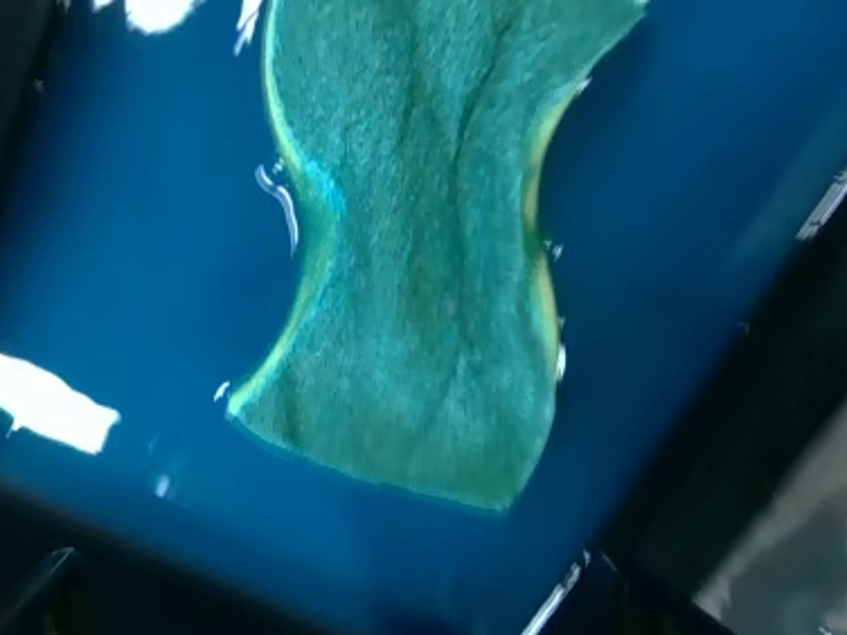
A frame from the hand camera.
How far is the green sponge in front of your fingers, counting only the direction they point? Measure in inches. Return JSON.
Answer:
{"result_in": 2.9}
Should the hand be moved left or right to match up with the green sponge? Return JSON.
Answer:
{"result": "right"}
Robot, how far up or down in your own frame do you need to shift to line up with the green sponge? Measure in inches. Return JSON. Positive means down.
Answer:
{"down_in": -2.5}
